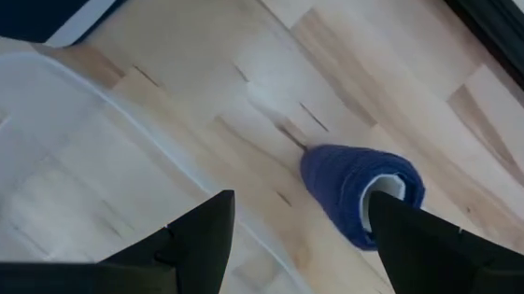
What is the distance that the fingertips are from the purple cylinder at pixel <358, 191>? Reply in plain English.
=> 21 mm away.
